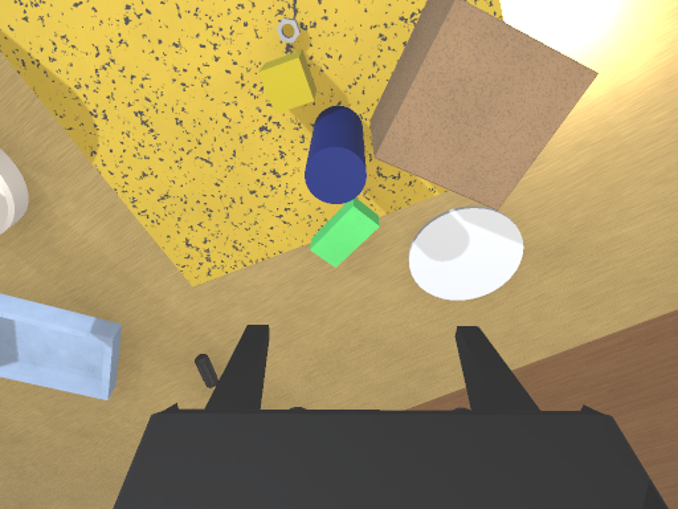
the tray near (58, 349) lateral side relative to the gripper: Left.
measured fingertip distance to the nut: 215 millimetres.
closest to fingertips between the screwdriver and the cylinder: The cylinder.
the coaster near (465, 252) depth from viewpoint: 371 millimetres.
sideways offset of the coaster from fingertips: Right: 101 millimetres.
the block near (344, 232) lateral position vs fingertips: Left: 2 millimetres.
